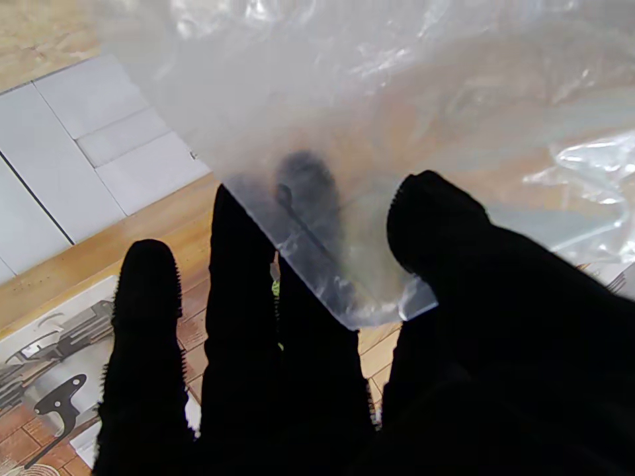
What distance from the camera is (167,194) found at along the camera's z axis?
1.145 ft

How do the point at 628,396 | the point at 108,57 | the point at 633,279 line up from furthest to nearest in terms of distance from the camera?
the point at 633,279
the point at 108,57
the point at 628,396

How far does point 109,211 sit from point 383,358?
323 mm

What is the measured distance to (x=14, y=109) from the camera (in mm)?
279

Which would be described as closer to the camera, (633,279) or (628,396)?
(628,396)

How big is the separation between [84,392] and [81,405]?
0.041 feet

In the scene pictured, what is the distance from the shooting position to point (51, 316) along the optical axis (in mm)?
317

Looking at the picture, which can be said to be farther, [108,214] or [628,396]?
[108,214]

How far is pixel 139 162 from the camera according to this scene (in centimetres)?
33.1

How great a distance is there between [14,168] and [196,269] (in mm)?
174

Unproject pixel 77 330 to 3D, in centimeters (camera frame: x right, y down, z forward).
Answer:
(-22.2, 8.5, 32.6)

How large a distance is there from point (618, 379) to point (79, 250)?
1.235ft

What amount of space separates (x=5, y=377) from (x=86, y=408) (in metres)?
0.073

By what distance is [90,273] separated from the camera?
0.329 metres

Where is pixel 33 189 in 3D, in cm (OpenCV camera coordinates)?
(-24.1, -4.1, 29.8)

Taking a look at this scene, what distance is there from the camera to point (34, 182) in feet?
0.974

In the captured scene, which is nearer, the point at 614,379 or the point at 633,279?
the point at 614,379

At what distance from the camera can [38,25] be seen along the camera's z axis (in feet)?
0.674

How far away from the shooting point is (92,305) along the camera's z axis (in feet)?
1.085

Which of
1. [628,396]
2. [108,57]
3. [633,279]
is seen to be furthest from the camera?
[633,279]

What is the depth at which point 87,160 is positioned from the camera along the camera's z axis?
31.2cm

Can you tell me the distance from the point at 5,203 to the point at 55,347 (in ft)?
0.436

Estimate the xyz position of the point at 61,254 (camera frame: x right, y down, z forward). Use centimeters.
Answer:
(-23.0, 1.5, 31.7)
